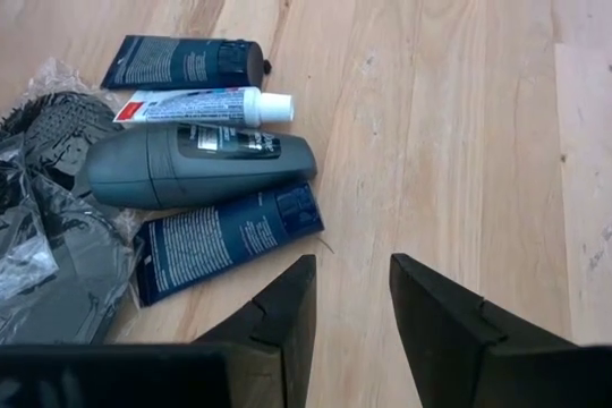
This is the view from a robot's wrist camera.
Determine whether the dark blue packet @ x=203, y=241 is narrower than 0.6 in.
no
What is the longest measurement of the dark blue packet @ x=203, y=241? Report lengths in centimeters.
9.9 cm
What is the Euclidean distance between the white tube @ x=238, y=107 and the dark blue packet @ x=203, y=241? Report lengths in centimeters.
7.9 cm
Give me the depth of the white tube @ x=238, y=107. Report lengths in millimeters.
207 mm
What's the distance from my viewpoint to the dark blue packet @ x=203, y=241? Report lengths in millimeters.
184 mm
